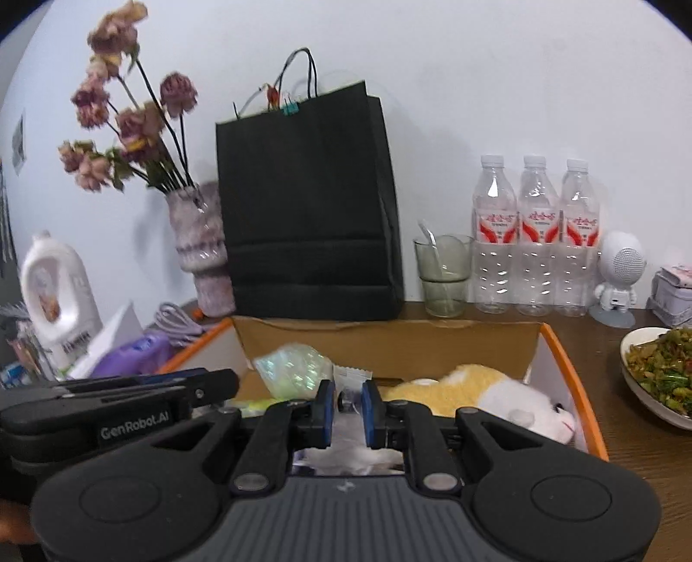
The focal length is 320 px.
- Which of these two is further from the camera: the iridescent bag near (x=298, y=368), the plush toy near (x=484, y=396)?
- My answer is the iridescent bag.
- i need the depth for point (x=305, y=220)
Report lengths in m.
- Around 0.421 m.
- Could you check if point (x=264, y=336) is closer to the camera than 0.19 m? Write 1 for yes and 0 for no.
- 0
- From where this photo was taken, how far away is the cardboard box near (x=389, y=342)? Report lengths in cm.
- That's 30.5 cm.
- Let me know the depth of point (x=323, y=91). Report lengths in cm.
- 43.4 cm from the camera.
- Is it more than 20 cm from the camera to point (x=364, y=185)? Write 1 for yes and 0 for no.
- 1
